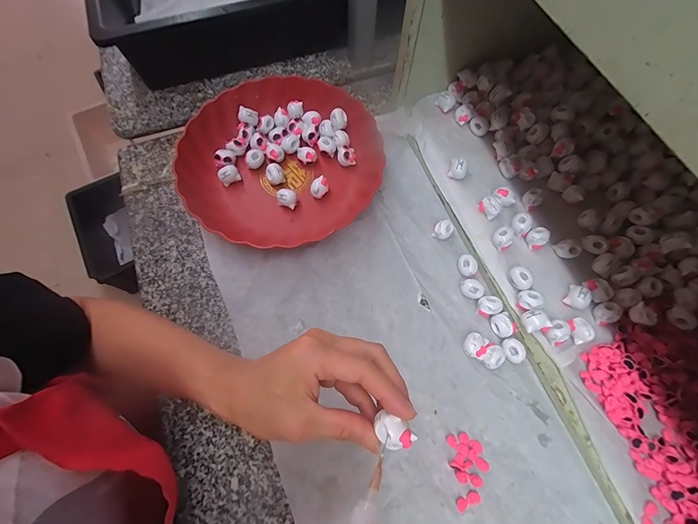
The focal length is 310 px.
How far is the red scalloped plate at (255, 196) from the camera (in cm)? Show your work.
Edge pixels: (172, 162), (385, 162)
Physical span ≈ 27.0 cm
Span in the image = 385 - 172 = 213 px
Depth = focal length × physical span / span in the image = 310 × 27.0 / 213 = 39.3 cm
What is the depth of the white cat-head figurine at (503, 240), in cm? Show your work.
Edge pixels: (494, 245), (512, 229)
Physical span ≈ 2.8 cm
Span in the image = √((512 - 494)² + (245 - 229)²) = 24 px
Depth = focal length × physical span / span in the image = 310 × 2.8 / 24 = 36.2 cm
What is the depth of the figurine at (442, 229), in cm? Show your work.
Edge pixels: (433, 229), (454, 229)
Physical span ≈ 2.6 cm
Span in the image = 454 - 433 = 21 px
Depth = focal length × physical span / span in the image = 310 × 2.6 / 21 = 38.4 cm
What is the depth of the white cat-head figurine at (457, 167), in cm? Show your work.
Edge pixels: (459, 158), (459, 180)
Physical span ≈ 2.8 cm
Span in the image = 180 - 158 = 22 px
Depth = focal length × physical span / span in the image = 310 × 2.8 / 22 = 39.5 cm
